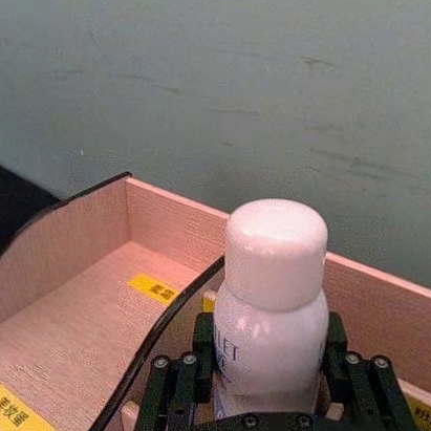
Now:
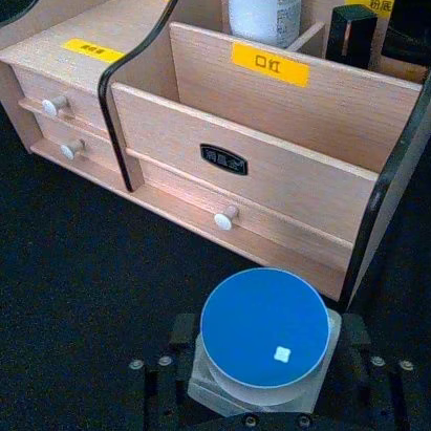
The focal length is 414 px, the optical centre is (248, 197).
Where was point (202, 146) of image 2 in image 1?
out of view
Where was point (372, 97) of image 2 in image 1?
out of view
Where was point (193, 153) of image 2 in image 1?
out of view
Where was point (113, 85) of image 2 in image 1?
out of view
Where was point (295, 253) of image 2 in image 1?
out of view
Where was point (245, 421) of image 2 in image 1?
on the gripper
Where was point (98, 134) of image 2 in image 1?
out of view
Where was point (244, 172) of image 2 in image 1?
out of view
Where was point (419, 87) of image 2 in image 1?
out of view
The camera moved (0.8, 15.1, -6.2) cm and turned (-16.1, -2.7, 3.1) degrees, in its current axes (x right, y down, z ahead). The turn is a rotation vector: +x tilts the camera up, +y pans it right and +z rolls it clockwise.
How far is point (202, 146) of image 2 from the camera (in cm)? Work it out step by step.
In image 1: out of view, so can't triangulate
Depth by eye ≈ 22.8 cm
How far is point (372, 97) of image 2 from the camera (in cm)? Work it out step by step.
In image 1: out of view, so can't triangulate
Depth by eye ≈ 21.8 cm
